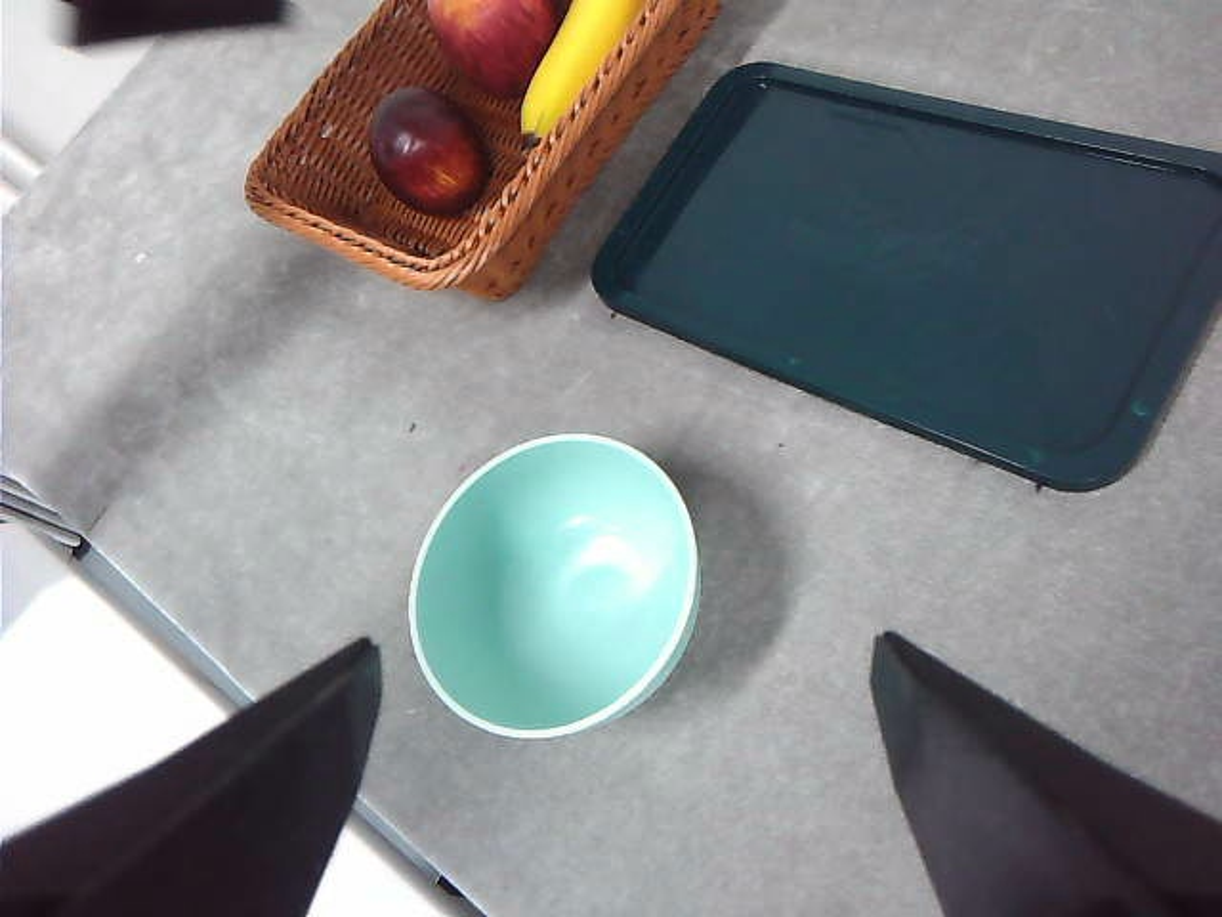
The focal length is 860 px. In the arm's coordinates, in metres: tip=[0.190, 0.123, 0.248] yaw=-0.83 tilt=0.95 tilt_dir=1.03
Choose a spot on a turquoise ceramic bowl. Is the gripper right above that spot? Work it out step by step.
Turquoise ceramic bowl: at (556, 583)
Going straight down, the gripper lands at: (860, 838)
Error right in the image: about -0.119 m
Error up in the image: about 0.108 m
Image right, in the arm's axes = (cos(yaw), sin(yaw)) = (cos(-0.83), sin(-0.83)) = (0.675, -0.738)
Image up, in the arm's axes = (-sin(yaw), cos(yaw)) = (0.738, 0.675)
Move = error right * image right + error up * image up = -0.119 * (0.675, -0.738) + 0.108 * (0.738, 0.675) = (-0.001, 0.161) m
Goal = tip + move = (0.190, 0.123) + (-0.001, 0.161) = (0.189, 0.284) m
Distance to move = sqrt((-0.001)^2 + 0.161^2) = 0.161 m
Lined up (within 0.02 m)? 0.161 >= 0.02, so no
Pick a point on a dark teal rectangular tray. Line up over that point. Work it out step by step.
Dark teal rectangular tray: at (917, 268)
Going straight down, the gripper lands at: (860, 838)
Error right in the image: about 0.056 m
Error up in the image: about 0.232 m
Image right, in the arm's axes = (cos(yaw), sin(yaw)) = (cos(-0.83), sin(-0.83)) = (0.675, -0.738)
Image up, in the arm's axes = (-sin(yaw), cos(yaw)) = (0.738, 0.675)
Move = error right * image right + error up * image up = 0.056 * (0.675, -0.738) + 0.232 * (0.738, 0.675) = (0.209, 0.115) m
Goal = tip + move = (0.190, 0.123) + (0.209, 0.115) = (0.399, 0.238) m
Distance to move = sqrt(0.209^2 + 0.115^2) = 0.239 m
Lined up before the move (within 0.02 m)? 0.239 >= 0.02, so no
